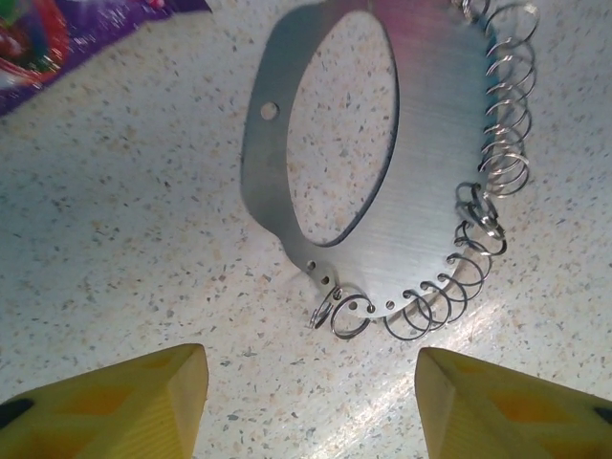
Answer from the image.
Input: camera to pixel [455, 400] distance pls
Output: ~6.9 cm
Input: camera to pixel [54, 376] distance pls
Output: ~16.8 cm
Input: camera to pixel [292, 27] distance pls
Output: ~17.6 cm
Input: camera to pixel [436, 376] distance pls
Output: ~7.9 cm
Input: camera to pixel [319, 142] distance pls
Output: ~17.9 cm
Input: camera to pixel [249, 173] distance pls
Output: ~17.5 cm
